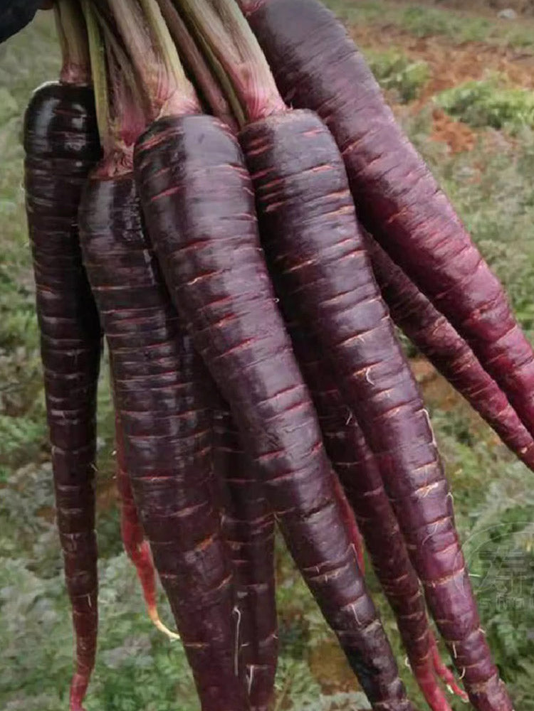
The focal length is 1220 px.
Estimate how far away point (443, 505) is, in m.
0.464
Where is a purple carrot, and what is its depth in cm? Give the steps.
Location: (159, 408)
Edges: (94, 30), (223, 707)
Apparent size = sqrt((223 - 94)^2 + (707 - 30)^2) = 689 px
Real size ≈ 27.0 cm
Depth = focal length * real size / apparent size = 1220 * 27.0 / 689 = 47.8 cm
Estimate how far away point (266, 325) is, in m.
0.450
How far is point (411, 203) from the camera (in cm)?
47.0
